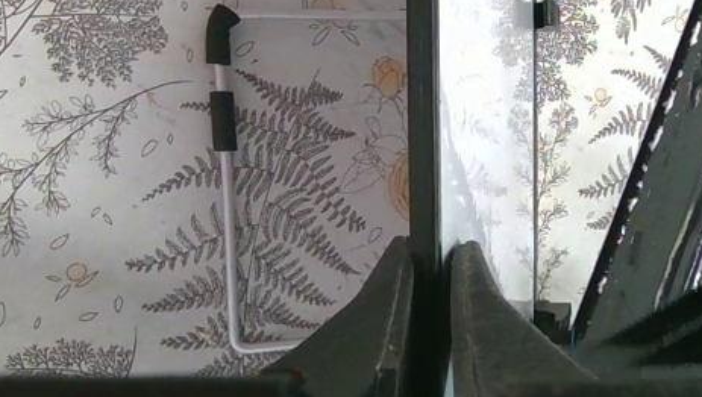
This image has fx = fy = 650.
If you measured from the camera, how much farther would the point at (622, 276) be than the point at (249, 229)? Depth difference is 0.056 metres.
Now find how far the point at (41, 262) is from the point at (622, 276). roughly 0.290 metres
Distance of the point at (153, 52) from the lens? It's 0.289 metres away.
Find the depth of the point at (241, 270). That's 0.304 metres.
